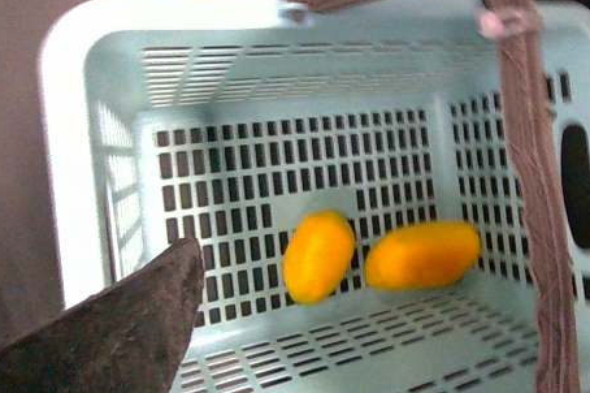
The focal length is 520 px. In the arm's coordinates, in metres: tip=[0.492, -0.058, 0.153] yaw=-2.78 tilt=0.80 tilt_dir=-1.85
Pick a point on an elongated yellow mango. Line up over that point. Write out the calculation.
Elongated yellow mango: pixel (430, 254)
Spot straight below the gripper: (134, 193)
Offset right in the image ≈ 0.260 m
Offset up in the image ≈ -0.053 m
Image right, in the arm's axes = (cos(yaw), sin(yaw)) = (cos(-2.78), sin(-2.78)) = (-0.935, -0.354)
Image up, in the arm's axes = (-sin(yaw), cos(yaw)) = (0.354, -0.935)
Move = offset right * image right + offset up * image up = 0.260 * (-0.935, -0.354) + (-0.053) * (0.354, -0.935) = (-0.262, -0.042) m
Target = tip + move = (0.492, -0.058) + (-0.262, -0.042) = (0.230, -0.100) m
Length of the move = sqrt((-0.262)^2 + (-0.042)^2) = 0.265 m
Lined up before moving (within 0.02 m)? 0.265 >= 0.02, so no
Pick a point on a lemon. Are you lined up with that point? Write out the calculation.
Lemon: pixel (321, 247)
Spot straight below the gripper: (134, 193)
Offset right in the image ≈ 0.151 m
Offset up in the image ≈ -0.044 m
Image right, in the arm's axes = (cos(yaw), sin(yaw)) = (cos(-2.78), sin(-2.78)) = (-0.935, -0.354)
Image up, in the arm's axes = (-sin(yaw), cos(yaw)) = (0.354, -0.935)
Move = offset right * image right + offset up * image up = 0.151 * (-0.935, -0.354) + (-0.044) * (0.354, -0.935) = (-0.157, -0.012) m
Target = tip + move = (0.492, -0.058) + (-0.157, -0.012) = (0.335, -0.070) m
Length of the move = sqrt((-0.157)^2 + (-0.012)^2) = 0.157 m
Lined up (within 0.02 m)? 0.157 >= 0.02, so no
